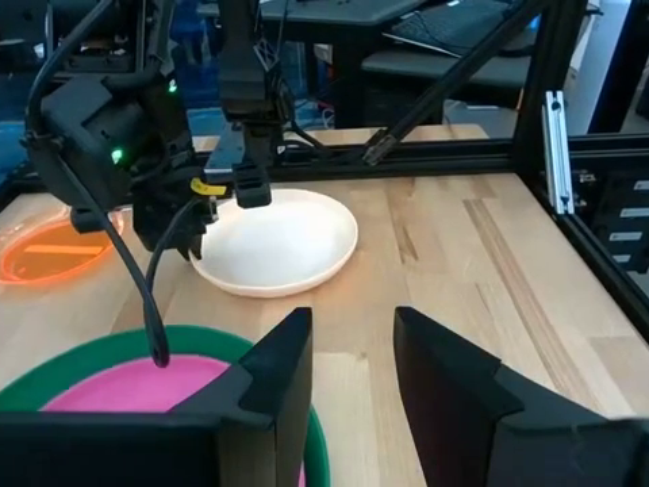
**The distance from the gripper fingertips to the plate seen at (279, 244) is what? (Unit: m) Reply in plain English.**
0.397 meters.

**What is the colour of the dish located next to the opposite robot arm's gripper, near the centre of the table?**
White

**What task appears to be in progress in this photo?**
Robot arms handling plates

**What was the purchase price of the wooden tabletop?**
The price of the tabletop cannot be determined from the photo.

